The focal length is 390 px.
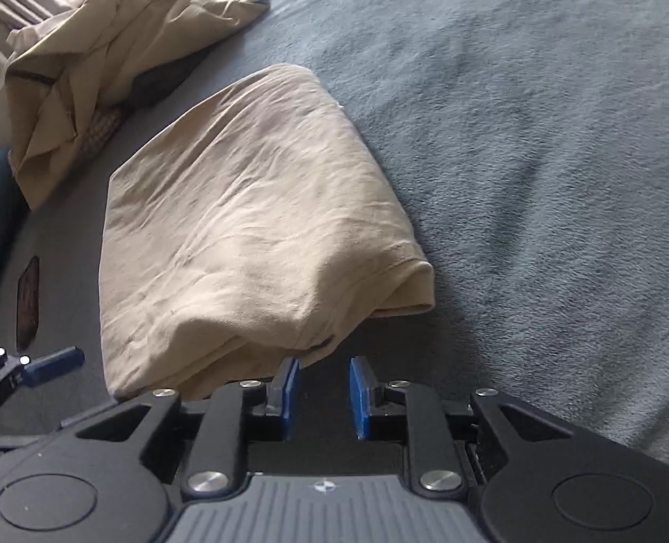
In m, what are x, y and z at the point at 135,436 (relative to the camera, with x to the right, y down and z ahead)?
(-0.036, 0.030, 0.061)

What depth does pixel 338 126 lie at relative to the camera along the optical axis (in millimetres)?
264

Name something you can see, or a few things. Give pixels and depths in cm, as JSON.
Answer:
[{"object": "grey-blue bed", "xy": [568, 118], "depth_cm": 21.8}]

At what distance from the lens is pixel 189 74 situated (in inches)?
19.52

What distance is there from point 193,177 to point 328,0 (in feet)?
0.98

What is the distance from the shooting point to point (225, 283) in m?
0.21

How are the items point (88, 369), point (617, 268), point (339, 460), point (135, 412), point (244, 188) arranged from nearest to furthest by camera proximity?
1. point (135, 412)
2. point (617, 268)
3. point (339, 460)
4. point (244, 188)
5. point (88, 369)

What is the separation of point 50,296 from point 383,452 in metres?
0.50

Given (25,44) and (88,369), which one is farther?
(25,44)

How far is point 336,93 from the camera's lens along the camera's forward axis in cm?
32.3

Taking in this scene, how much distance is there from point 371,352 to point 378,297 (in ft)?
0.15

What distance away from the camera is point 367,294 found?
0.20 meters

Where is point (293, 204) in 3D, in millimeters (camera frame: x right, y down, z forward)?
(-24, -40, 234)

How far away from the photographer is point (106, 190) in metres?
0.48

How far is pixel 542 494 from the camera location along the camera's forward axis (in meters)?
0.05

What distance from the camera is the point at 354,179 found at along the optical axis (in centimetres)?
22.8

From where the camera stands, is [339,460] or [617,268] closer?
[617,268]

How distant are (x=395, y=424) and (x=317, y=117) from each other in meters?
0.24
